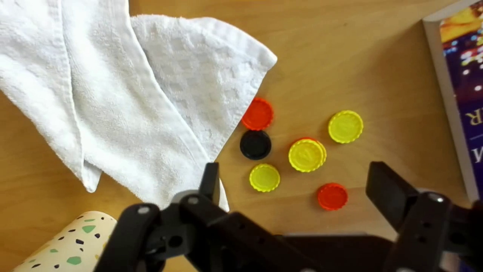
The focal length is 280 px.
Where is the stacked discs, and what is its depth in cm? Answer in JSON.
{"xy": [306, 155], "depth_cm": 26.3}
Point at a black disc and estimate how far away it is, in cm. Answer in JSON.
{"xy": [256, 144], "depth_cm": 27.5}
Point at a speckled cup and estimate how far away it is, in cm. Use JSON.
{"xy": [71, 241], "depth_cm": 29.0}
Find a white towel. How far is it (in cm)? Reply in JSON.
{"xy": [169, 76], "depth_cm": 24.6}
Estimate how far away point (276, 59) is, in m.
0.226
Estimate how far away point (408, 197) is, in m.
0.123
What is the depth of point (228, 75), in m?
0.230
